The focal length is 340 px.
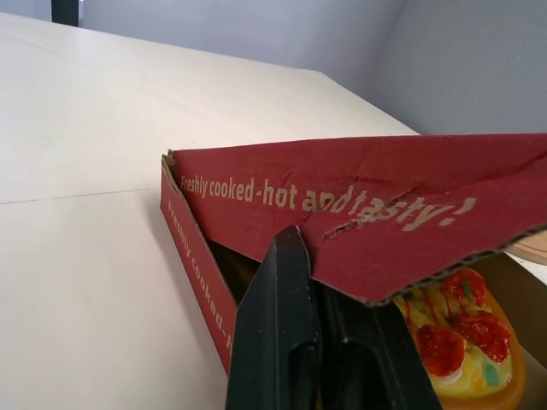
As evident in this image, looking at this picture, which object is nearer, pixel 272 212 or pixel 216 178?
pixel 272 212

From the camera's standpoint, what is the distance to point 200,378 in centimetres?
14.7

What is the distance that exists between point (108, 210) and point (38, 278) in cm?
6.1

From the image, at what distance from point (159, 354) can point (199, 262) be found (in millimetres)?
44

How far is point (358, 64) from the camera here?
0.879m

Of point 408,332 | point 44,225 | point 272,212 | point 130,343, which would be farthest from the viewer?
point 44,225

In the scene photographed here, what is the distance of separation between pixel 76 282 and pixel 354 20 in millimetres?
879

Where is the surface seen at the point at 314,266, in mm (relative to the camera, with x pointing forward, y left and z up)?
(69, -8, -12)

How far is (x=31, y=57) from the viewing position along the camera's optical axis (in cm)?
35.8

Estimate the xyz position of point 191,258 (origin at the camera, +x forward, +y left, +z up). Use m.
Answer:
(0.176, 0.043, -0.027)

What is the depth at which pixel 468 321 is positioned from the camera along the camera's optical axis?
18.8 cm

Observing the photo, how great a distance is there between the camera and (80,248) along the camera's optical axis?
0.594ft

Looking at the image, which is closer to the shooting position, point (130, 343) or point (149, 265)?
point (130, 343)

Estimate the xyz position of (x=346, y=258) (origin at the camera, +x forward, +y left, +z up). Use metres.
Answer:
(0.066, -0.014, -0.010)

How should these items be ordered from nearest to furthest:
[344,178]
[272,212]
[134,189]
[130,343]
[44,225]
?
1. [344,178]
2. [272,212]
3. [130,343]
4. [44,225]
5. [134,189]

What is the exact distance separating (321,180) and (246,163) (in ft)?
0.140

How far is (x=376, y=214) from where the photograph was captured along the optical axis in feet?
0.237

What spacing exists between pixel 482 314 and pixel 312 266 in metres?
0.174

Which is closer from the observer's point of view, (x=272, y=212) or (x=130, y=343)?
(x=272, y=212)

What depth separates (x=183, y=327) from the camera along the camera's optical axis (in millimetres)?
163

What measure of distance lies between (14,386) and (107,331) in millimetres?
35

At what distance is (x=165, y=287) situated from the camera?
0.178 m

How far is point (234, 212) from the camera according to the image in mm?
139
